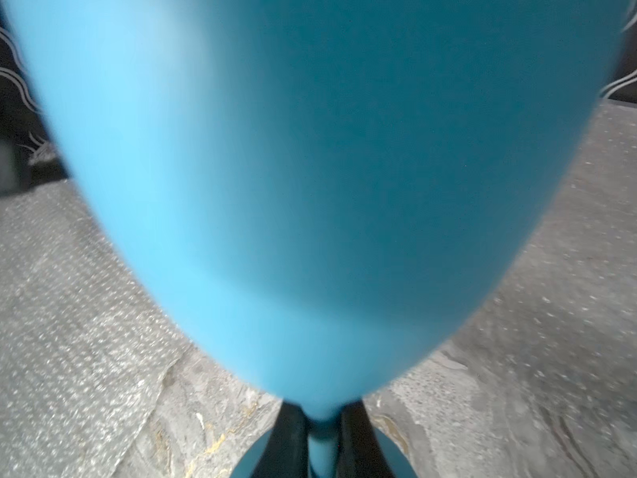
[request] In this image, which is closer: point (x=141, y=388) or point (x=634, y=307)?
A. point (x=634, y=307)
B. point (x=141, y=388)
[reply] A
